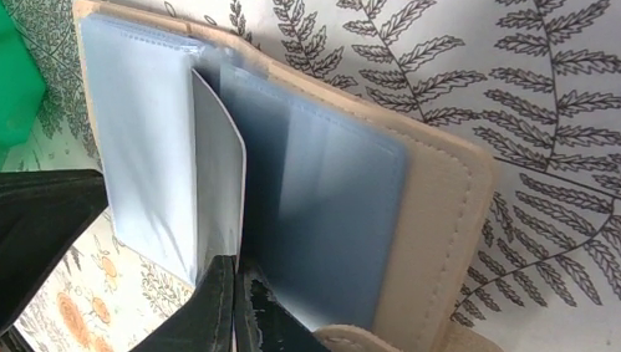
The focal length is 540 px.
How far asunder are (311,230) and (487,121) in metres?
0.049

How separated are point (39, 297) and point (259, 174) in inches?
11.72

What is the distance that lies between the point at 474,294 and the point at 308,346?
0.056 metres

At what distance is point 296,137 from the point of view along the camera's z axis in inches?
5.17

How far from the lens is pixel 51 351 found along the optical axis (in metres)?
0.388

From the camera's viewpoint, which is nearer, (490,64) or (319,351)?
(319,351)

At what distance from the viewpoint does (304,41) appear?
0.133 m

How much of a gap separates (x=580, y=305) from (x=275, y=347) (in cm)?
6.5

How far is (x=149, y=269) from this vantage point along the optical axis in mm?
230

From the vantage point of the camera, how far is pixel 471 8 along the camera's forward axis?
0.106 metres

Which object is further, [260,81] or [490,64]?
[260,81]

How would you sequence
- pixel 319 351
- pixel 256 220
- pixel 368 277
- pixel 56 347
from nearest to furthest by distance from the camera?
pixel 319 351, pixel 368 277, pixel 256 220, pixel 56 347

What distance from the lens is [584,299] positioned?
111mm

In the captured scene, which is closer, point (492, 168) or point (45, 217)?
point (492, 168)

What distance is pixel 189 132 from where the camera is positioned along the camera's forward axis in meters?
0.160

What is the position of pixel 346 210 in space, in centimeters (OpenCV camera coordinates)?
(0.8, 0.8, 12.8)

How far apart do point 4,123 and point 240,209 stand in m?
0.130

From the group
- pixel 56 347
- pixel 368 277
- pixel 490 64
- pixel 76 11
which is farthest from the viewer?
pixel 56 347

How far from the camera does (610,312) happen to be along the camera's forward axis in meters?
0.108

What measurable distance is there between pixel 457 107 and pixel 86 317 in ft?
0.892

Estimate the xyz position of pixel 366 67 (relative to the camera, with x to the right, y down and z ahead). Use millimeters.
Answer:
(12, -24, 125)

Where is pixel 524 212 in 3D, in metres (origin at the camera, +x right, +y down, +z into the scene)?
(0.042, 0.007, 0.112)

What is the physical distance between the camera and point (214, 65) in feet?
0.484
